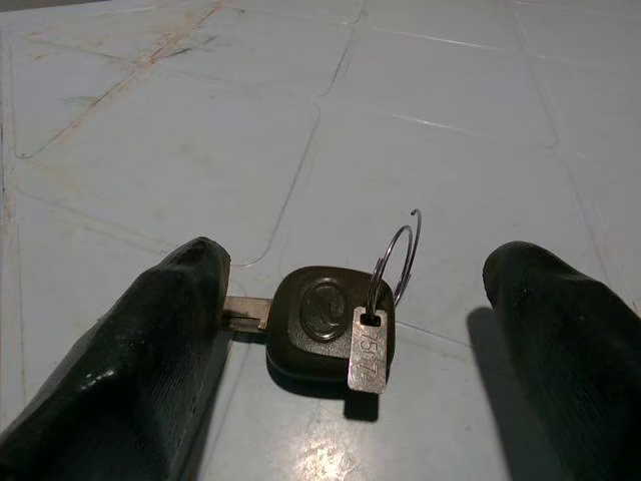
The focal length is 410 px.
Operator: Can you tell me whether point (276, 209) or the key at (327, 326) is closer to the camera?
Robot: I'd say the key at (327, 326).
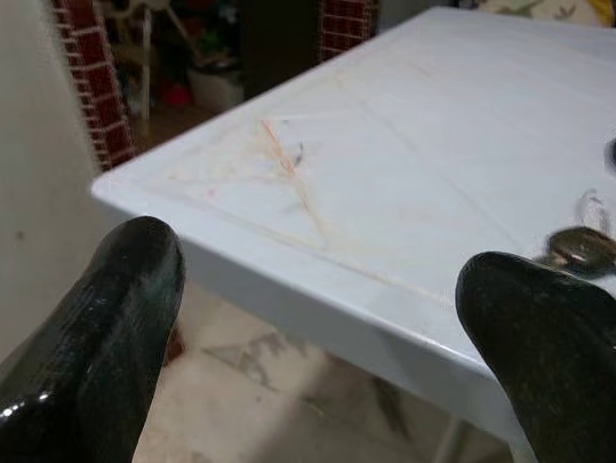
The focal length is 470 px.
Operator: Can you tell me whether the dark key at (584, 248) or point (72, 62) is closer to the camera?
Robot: I'd say the dark key at (584, 248).
